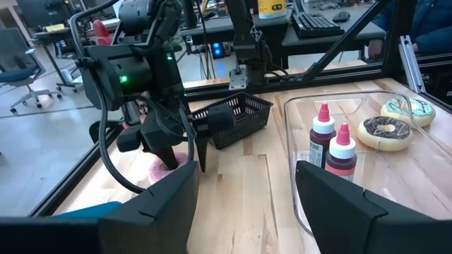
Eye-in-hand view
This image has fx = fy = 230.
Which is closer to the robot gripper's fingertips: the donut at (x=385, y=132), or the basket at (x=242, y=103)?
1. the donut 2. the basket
1.
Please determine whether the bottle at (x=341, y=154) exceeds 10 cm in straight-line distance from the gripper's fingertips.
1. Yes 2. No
1.
